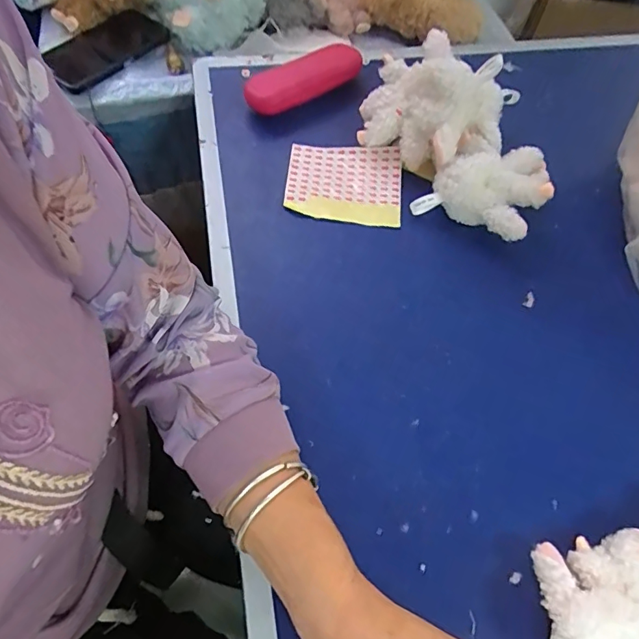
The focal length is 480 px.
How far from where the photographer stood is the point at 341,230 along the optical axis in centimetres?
48.2

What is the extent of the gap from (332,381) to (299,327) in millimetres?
58

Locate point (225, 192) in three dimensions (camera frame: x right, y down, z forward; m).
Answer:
(-0.096, -0.129, 0.487)

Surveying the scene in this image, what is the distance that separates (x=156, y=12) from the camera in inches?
25.04

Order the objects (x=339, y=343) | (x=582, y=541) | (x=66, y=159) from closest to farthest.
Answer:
(x=66, y=159)
(x=582, y=541)
(x=339, y=343)

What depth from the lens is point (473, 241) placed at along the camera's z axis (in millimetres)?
485

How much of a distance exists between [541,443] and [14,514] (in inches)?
14.46

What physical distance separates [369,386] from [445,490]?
10.1cm

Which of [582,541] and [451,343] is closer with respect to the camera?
[582,541]

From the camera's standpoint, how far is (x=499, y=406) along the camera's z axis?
0.408m

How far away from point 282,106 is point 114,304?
1.057 ft

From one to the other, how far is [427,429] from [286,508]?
0.494ft

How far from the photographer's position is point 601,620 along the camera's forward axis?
296mm

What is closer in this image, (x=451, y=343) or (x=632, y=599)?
(x=632, y=599)

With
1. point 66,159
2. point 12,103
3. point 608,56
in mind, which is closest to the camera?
point 12,103

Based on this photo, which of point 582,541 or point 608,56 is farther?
point 608,56

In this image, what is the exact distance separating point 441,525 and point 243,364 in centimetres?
19.0

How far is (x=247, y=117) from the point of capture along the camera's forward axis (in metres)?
0.536

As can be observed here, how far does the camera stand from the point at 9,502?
0.724 feet

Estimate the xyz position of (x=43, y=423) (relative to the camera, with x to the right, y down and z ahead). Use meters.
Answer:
(-0.129, 0.048, 0.224)

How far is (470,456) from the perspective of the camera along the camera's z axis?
1.269 ft

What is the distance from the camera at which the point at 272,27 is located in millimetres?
623

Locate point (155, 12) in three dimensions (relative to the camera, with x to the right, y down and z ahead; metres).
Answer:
(-0.217, -0.408, 0.635)
